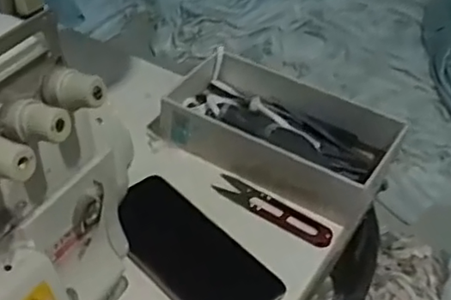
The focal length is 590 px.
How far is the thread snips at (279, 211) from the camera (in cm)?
53.4
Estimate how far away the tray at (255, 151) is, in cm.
57.3
